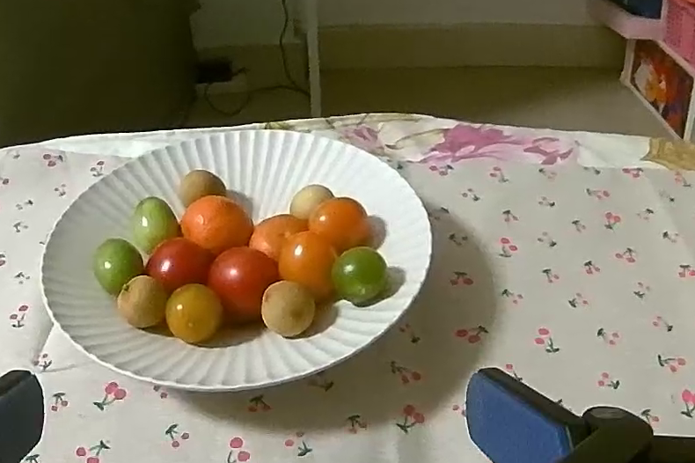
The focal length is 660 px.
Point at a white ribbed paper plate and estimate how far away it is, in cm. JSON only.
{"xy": [267, 166], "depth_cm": 42.4}
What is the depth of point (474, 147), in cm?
48.0
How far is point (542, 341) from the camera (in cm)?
32.8
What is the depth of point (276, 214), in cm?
40.9
